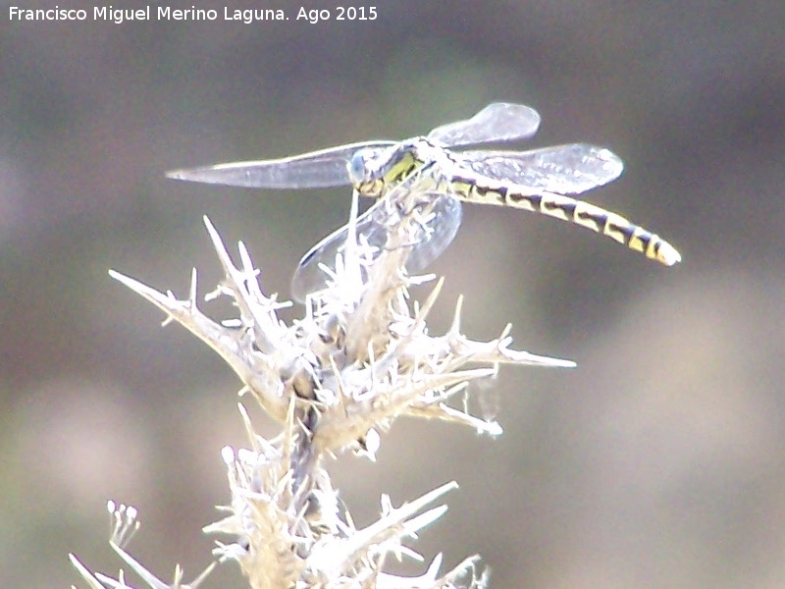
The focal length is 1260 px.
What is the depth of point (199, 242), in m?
0.231
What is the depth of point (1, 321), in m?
0.230
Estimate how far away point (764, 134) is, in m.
0.233
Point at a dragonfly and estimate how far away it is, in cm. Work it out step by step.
Position in the image: (449, 185)
Edge pixels: (171, 177), (677, 251)
Span in the image = √((677 − 171)² + (251 − 177)²) = 511 px
Actual span ≈ 7.0 cm
Depth = focal length × actual span / span in the image = 1260 × 7.0 / 511 = 17.3 cm
